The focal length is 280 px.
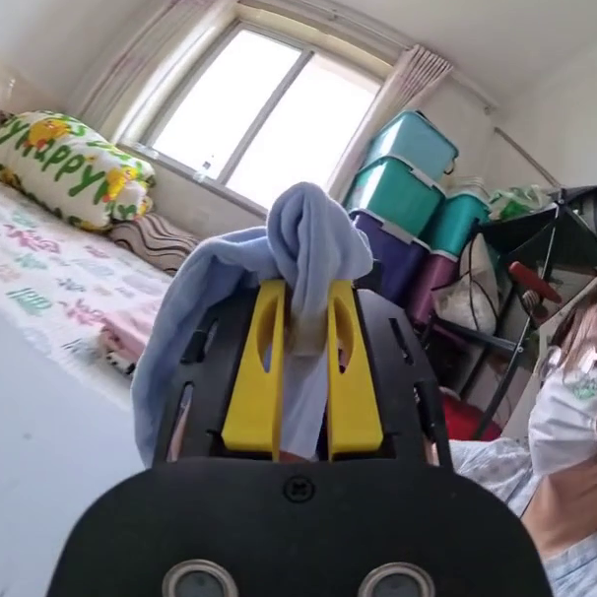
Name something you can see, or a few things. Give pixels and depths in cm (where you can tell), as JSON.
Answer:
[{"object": "pillow", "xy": [67, 169], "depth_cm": 99.3}, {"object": "light blue long sleeve", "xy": [304, 254]}]

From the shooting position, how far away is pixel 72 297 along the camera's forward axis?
1.942 ft

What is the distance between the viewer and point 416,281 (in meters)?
1.282

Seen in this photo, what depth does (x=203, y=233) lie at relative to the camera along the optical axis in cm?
172.4

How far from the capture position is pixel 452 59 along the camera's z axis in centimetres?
153.4

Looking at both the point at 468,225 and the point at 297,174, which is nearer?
the point at 468,225

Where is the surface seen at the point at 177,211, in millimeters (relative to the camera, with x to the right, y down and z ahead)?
(-812, -568, 1688)

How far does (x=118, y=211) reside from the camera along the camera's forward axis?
1.244 m

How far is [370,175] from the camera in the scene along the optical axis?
134.0 centimetres

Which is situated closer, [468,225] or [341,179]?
[468,225]

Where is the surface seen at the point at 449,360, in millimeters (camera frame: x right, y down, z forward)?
(761, 325, 1266)

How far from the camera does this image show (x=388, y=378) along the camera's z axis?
7.7cm

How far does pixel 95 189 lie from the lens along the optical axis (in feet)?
3.518

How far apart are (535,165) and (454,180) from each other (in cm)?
64.0

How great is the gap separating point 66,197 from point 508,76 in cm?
318.8

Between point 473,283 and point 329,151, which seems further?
point 329,151

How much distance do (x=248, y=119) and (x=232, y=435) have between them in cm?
231.8

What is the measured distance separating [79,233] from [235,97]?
162.5 cm
